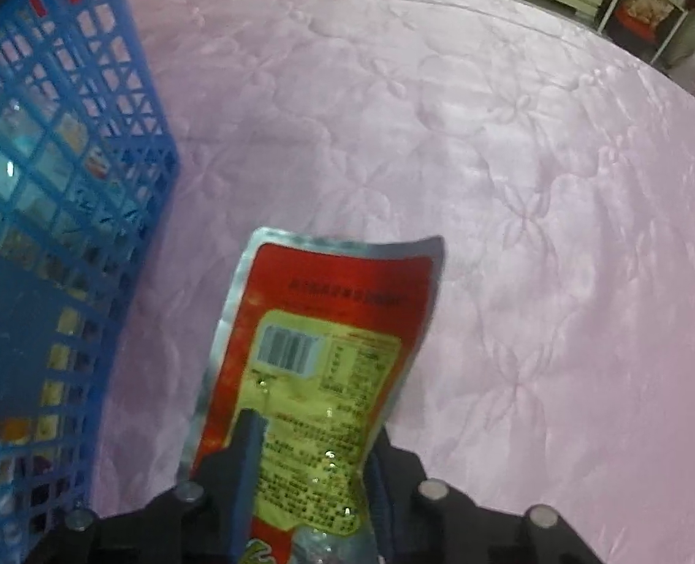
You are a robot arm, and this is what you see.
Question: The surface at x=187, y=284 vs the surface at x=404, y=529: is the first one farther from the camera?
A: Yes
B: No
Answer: A

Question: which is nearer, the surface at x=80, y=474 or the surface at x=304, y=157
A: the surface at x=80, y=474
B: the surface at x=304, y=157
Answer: A

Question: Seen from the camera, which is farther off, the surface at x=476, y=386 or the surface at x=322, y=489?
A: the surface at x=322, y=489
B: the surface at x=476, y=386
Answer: B

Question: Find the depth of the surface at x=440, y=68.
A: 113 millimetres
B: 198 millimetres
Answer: B

